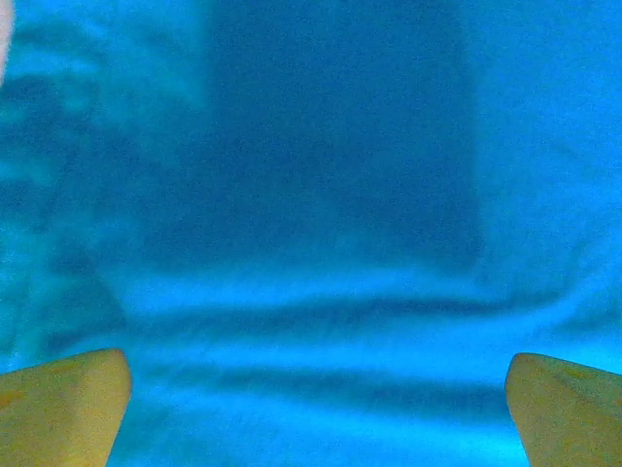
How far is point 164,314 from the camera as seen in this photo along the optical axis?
105mm

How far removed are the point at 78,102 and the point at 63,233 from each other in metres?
0.033

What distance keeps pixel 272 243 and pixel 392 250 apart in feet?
0.117

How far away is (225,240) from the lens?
0.342ft

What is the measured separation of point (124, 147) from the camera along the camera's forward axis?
0.095 m

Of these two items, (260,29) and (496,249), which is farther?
(496,249)

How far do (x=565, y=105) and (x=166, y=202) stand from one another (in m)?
0.121

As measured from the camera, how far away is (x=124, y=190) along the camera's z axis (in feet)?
0.319

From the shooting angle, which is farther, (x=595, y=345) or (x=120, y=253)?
(x=595, y=345)

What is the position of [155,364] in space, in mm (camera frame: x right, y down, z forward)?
(-45, 38, 108)

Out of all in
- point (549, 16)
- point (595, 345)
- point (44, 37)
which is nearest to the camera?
point (44, 37)

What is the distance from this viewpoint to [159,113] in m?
0.095

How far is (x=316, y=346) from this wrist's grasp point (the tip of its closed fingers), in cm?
2.2

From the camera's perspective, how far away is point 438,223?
0.114m

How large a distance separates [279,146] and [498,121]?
2.58 inches

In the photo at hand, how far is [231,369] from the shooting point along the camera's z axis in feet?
0.367

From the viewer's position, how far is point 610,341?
13.3 centimetres

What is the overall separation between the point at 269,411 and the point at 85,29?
0.115 m

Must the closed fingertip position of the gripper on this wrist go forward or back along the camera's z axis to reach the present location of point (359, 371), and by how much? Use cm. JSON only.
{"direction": "forward", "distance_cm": 2.6}

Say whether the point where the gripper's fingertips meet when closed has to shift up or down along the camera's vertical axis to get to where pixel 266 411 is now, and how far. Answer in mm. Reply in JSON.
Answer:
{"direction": "down", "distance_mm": 21}

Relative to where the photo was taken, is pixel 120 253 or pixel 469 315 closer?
pixel 120 253

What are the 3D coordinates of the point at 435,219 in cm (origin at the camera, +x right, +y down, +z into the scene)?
(3.8, -0.4, 11.4)

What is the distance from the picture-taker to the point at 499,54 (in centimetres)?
10.8

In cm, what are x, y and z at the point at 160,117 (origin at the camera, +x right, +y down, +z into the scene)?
(-3.8, -2.9, 9.5)

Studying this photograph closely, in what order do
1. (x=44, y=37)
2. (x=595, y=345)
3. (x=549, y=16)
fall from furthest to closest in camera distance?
(x=595, y=345), (x=549, y=16), (x=44, y=37)

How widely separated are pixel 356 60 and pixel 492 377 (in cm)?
11.1

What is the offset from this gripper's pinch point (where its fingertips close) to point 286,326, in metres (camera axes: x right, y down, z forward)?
(-0.009, -0.007, 0.019)
